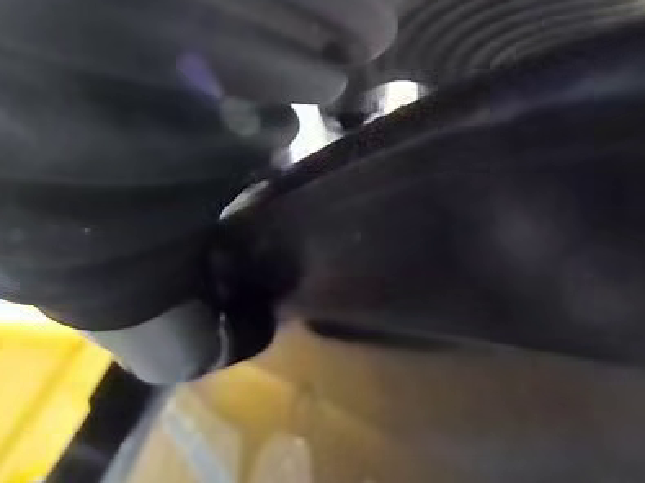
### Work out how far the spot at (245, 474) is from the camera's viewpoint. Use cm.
9.2

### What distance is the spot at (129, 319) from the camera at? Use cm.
8.2

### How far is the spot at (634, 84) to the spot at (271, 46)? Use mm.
46

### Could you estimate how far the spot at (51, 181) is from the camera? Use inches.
2.4

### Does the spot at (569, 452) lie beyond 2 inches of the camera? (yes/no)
yes

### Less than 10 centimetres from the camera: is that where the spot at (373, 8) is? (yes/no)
yes

